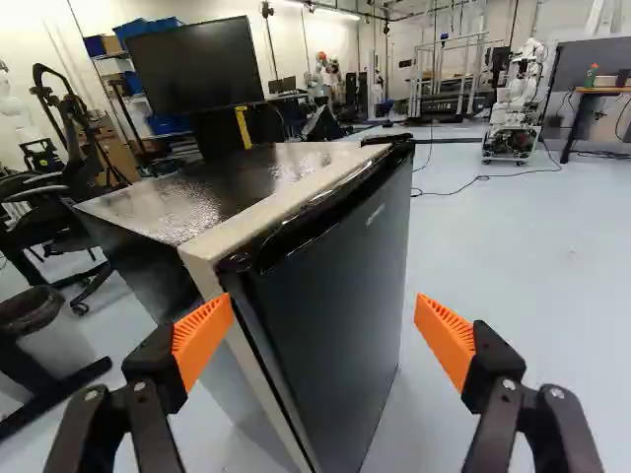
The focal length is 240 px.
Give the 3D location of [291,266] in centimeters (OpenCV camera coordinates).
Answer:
(-3.0, 1.7, 20.6)

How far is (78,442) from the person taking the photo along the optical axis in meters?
0.08

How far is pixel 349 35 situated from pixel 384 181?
30.168 ft

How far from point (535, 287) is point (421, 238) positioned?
656 millimetres

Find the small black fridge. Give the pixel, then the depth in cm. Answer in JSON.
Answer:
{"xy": [217, 197], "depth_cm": 30.5}

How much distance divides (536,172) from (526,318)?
2236mm

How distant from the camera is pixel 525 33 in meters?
5.56

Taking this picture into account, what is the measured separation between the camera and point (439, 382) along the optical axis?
0.81 m

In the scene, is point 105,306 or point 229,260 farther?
point 105,306

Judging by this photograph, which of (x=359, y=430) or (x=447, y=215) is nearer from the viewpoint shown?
(x=359, y=430)

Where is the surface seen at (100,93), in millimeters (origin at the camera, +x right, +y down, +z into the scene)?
(-3235, -2209, 3246)

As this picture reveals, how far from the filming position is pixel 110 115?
3423 millimetres

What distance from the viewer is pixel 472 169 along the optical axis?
8.928 feet

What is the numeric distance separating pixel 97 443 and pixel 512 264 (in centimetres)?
166.1

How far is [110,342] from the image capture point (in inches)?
44.45

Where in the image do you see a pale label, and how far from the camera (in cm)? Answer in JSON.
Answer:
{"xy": [376, 214], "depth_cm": 35.1}

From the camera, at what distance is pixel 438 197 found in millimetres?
2180

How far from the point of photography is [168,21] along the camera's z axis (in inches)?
91.63

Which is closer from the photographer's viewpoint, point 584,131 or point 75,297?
point 75,297
